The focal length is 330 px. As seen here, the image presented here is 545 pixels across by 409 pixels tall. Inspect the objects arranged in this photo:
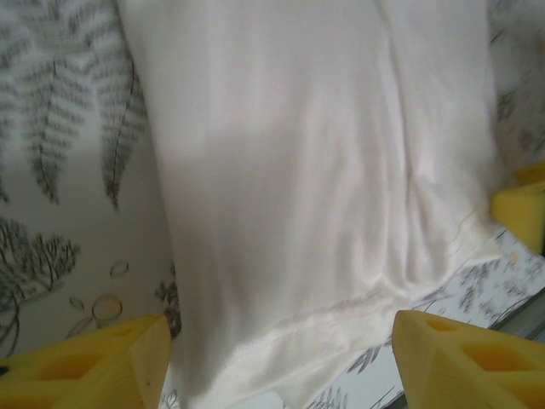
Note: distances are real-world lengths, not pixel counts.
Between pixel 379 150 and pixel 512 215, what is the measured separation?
3.37 inches

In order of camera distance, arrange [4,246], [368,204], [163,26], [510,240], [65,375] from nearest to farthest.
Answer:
1. [65,375]
2. [4,246]
3. [163,26]
4. [368,204]
5. [510,240]

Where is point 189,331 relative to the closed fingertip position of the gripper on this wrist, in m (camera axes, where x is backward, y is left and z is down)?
(-0.029, 0.034, 0.012)

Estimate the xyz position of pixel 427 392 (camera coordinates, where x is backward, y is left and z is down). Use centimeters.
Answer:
(-7.3, -3.4, 4.2)

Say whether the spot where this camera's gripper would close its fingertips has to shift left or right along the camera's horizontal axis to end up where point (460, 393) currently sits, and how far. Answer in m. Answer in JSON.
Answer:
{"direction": "right", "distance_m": 0.032}

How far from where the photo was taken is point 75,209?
0.357 ft

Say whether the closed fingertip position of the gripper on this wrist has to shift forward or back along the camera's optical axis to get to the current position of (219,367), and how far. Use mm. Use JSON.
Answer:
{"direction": "forward", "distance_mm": 37}

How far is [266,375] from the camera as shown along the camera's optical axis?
0.463 feet

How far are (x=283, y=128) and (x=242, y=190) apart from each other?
3.4cm

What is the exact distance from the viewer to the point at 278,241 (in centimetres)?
14.5

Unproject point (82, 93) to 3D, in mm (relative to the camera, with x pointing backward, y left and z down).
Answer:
(-109, 64, -37)

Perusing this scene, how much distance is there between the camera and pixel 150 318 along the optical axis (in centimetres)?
8.7

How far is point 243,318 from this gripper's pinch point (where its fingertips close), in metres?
0.047

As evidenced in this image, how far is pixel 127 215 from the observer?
0.384 ft

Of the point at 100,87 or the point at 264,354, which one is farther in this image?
the point at 264,354

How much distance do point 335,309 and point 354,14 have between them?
0.483ft

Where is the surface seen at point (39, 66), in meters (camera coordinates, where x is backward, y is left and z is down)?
(-0.103, 0.074, -0.044)

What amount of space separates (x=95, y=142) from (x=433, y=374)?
0.118 m

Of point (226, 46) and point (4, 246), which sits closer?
point (4, 246)

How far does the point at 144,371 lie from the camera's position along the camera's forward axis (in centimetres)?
7.7

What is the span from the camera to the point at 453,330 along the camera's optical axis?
2.98 inches

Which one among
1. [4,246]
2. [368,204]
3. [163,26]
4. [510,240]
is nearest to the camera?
[4,246]

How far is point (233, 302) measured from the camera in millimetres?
134

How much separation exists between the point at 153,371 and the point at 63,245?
0.178 feet

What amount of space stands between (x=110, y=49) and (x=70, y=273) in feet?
0.253

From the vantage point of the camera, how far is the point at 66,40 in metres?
0.107
